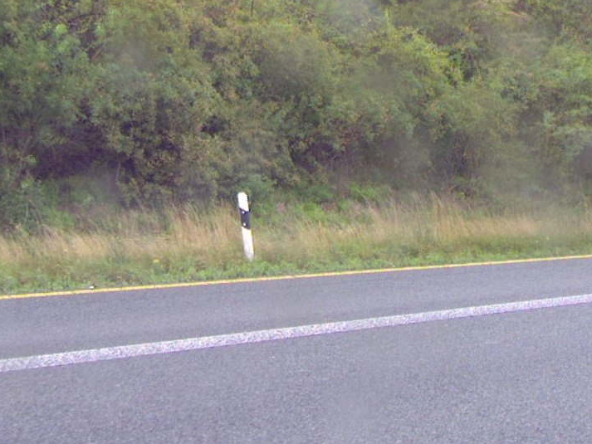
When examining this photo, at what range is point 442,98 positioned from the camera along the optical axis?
17.7 m

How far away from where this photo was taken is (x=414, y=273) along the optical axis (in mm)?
10698

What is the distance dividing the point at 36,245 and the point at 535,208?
1342 centimetres

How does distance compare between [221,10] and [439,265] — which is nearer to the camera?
[439,265]

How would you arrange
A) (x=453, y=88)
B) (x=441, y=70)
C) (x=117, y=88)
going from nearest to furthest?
(x=117, y=88), (x=453, y=88), (x=441, y=70)

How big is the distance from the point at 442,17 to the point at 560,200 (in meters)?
5.34

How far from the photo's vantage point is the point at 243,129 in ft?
49.3

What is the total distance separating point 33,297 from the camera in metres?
8.21

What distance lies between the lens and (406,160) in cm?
1863

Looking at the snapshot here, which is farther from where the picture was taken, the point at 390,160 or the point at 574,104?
the point at 574,104

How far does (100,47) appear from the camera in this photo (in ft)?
46.0

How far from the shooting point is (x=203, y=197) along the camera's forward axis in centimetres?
1430

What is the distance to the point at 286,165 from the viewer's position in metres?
16.4

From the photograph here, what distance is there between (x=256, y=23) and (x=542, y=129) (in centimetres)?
884

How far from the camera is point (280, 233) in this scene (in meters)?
12.3

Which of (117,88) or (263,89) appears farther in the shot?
(263,89)

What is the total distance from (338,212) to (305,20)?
14.3 feet

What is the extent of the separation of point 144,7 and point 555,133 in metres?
11.6

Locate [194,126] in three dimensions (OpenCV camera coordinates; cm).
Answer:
(-174, -157, 1381)

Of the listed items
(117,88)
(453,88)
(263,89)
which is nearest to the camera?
(117,88)

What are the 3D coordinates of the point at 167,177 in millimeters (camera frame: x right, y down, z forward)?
(-2270, -745, 14191)

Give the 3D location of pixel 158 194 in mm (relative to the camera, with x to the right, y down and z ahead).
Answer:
(-2352, -437, 13743)

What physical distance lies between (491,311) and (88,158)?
23.7ft
